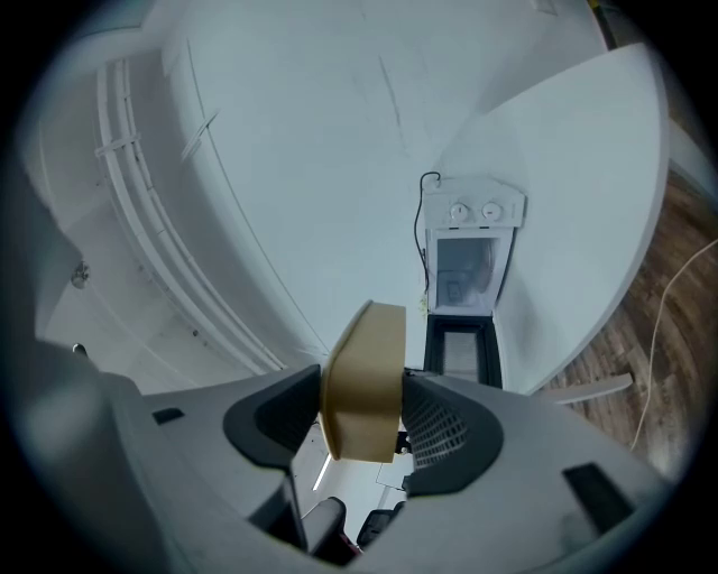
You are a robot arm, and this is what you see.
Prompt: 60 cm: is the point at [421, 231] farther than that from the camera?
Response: Yes

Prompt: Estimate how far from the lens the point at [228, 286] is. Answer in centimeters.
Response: 210 cm

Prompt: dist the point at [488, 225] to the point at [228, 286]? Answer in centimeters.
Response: 283 cm

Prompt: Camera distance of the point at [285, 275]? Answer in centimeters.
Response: 143 cm

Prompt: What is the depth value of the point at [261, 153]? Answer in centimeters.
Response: 75 cm

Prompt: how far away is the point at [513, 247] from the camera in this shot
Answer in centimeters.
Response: 43 cm

